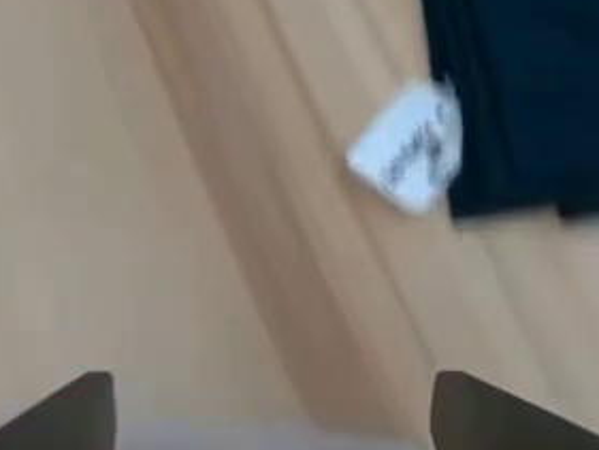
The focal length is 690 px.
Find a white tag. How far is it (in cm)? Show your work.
Pixel: (406, 148)
Endpoints: (379, 109), (457, 173)
Size in pixels = √((457 - 379)² + (173 - 109)²) = 101 px
Real size ≈ 3.8 cm
Distance = focal length × real size / size in pixels = 690 × 3.8 / 101 = 26.0 cm
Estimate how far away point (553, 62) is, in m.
0.26
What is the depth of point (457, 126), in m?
0.26
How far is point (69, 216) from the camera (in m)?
0.25
